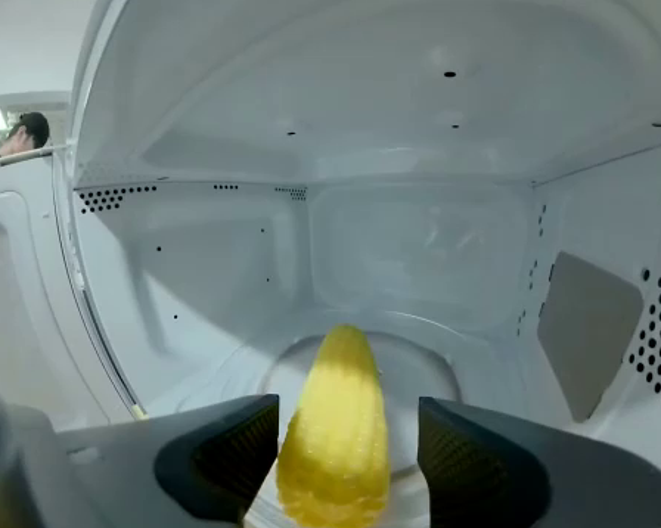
Looking at this photo, is the spot at pixel (x=388, y=221) farther from the camera than the spot at pixel (x=441, y=162)? Return a boolean.
true
what is distance of the spot at pixel (x=410, y=174) to the camera
A rough figure will do. Reply in plain English.
The estimated depth of the spot at pixel (x=410, y=174) from the camera is 0.22 meters.
Is the spot at pixel (x=546, y=326) or the spot at pixel (x=372, y=146) the nearer one? Reply in plain English.
Between the spot at pixel (x=546, y=326) and the spot at pixel (x=372, y=146), the one that comes first in depth is the spot at pixel (x=546, y=326).
Is the separation between the spot at pixel (x=185, y=280) and the camera under 0.31 meters? Return a boolean.
true
the depth at the spot at pixel (x=173, y=339)? A rough figure will do. Reply in plain English.
The spot at pixel (x=173, y=339) appears at a camera distance of 0.18 meters.
how far the spot at pixel (x=441, y=162) from the spot at pixel (x=185, y=280)
A rough figure will do. Reply in plain English.
The spot at pixel (x=441, y=162) and the spot at pixel (x=185, y=280) are 0.27 meters apart.
